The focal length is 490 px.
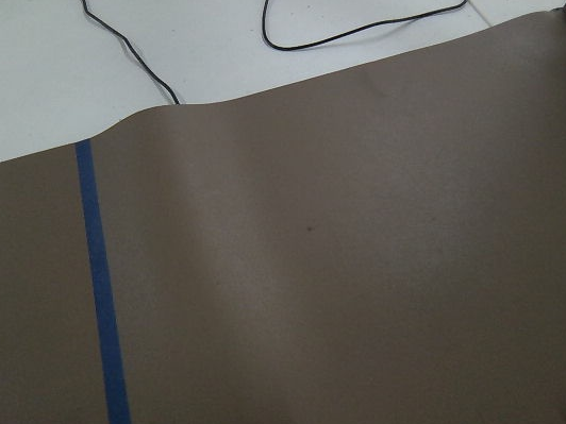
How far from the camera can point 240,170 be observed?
1.020 ft

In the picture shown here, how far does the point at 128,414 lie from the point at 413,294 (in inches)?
6.06

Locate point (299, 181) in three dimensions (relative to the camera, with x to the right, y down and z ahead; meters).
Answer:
(0.010, -0.019, 0.304)

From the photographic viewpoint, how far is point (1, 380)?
24.8 centimetres

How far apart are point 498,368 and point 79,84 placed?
1.542ft

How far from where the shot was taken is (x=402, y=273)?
0.27 m

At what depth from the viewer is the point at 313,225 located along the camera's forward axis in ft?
0.94

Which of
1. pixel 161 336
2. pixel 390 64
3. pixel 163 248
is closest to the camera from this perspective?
pixel 161 336

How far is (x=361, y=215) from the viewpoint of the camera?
0.29m

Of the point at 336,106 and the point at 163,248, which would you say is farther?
the point at 336,106

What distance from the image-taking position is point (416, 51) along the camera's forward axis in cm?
36.0

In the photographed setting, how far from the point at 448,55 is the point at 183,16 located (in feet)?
1.09

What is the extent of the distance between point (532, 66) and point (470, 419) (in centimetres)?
24.9

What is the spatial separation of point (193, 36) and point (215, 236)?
1.118 ft

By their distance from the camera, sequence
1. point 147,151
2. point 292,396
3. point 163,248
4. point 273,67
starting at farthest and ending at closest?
point 273,67
point 147,151
point 163,248
point 292,396

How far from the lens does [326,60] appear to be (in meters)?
0.52

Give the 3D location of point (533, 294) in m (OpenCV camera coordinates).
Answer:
(0.131, 0.043, 0.256)

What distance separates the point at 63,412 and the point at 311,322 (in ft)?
0.42

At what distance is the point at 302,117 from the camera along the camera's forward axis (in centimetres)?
33.2

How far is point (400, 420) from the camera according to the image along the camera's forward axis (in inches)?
8.92

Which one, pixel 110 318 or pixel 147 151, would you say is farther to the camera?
pixel 147 151

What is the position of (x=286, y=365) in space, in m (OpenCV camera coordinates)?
(0.002, 0.076, 0.243)

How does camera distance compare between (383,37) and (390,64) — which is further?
(383,37)
